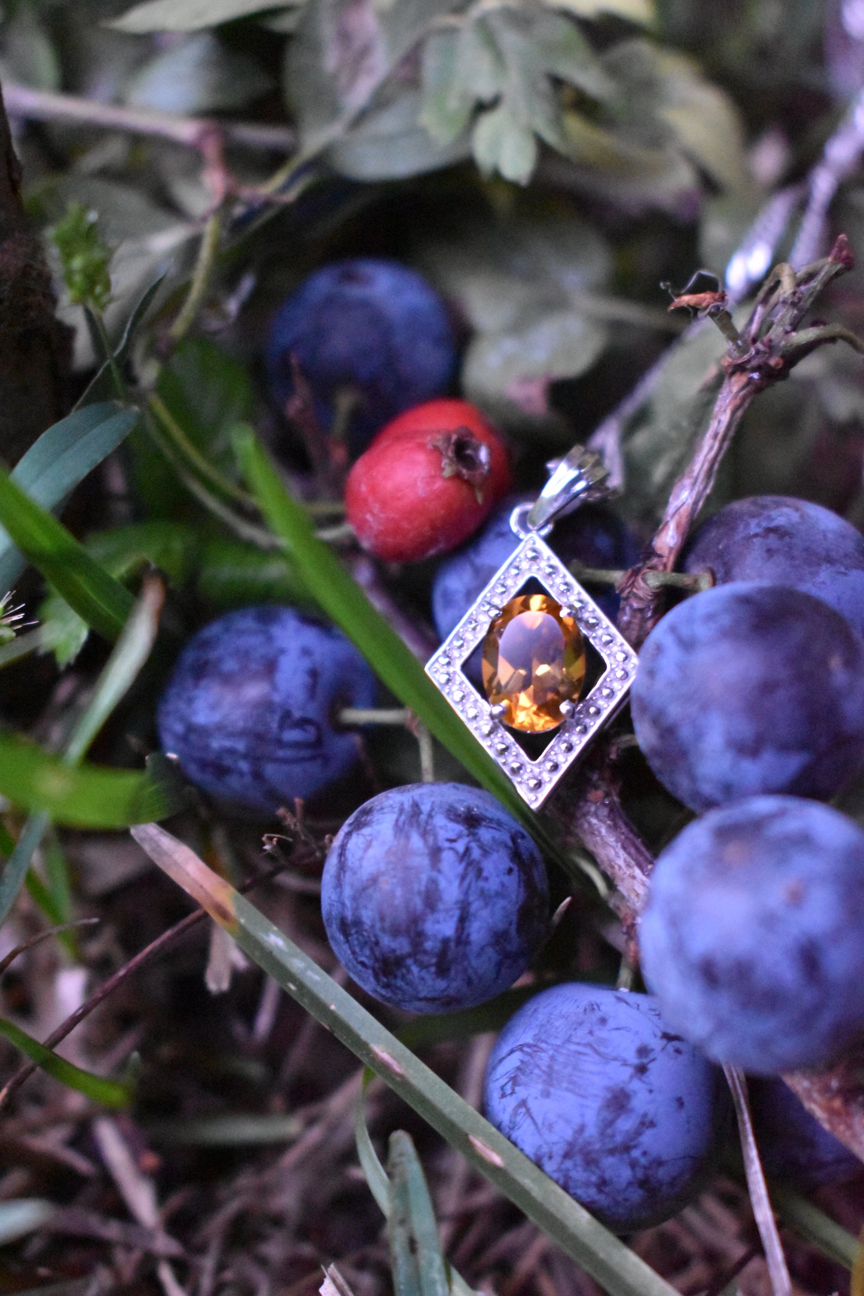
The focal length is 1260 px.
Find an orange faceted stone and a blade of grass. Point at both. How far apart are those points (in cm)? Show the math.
Orange faceted stone: pixel (533, 662), depth: about 8.1 cm
Blade of grass: pixel (375, 633), depth: about 7.4 cm
Offset across the image: about 1.0 cm
Depth offset = 8.1 - 7.4 = 0.7 cm
Straight-line distance = sqrt(offset across the image^2 + depth offset^2) = sqrt(1.0^2 + 0.7^2) = 1.2 cm
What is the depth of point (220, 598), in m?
0.099
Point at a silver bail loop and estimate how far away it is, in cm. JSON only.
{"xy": [570, 486], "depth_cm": 8.7}
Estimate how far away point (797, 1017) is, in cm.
6.4
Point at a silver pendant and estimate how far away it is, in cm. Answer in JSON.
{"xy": [574, 605], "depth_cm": 8.2}
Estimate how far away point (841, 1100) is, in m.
0.069
